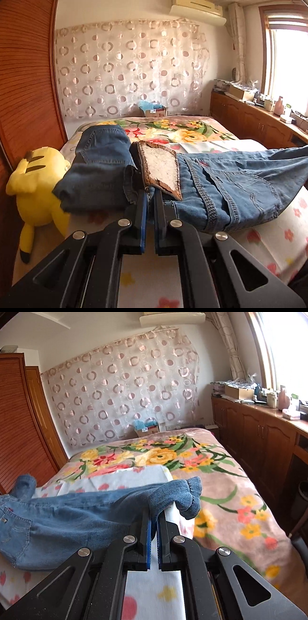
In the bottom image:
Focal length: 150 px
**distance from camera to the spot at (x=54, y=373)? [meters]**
1.629 meters

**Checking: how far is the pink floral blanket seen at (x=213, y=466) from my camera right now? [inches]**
32.7 inches

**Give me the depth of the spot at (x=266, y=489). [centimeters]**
104.8 centimeters

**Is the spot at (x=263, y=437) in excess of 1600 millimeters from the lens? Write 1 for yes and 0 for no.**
0

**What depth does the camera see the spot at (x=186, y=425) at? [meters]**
2.067 meters

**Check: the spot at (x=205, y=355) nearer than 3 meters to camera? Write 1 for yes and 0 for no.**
1

